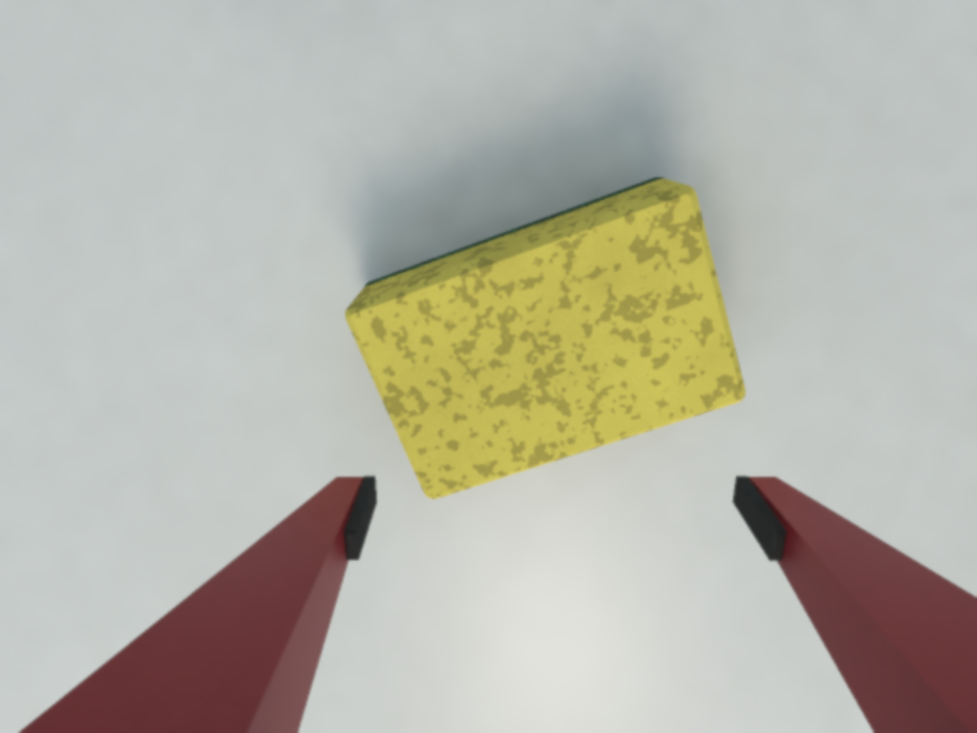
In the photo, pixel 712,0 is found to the right of the gripper.
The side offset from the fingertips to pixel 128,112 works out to 11.1 cm left.
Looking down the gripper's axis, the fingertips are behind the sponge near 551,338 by 6.3 cm.
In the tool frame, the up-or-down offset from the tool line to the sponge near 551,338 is 0.7 cm up.
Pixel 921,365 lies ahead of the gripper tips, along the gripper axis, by 9.5 cm.
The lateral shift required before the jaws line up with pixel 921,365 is 12.2 cm right.
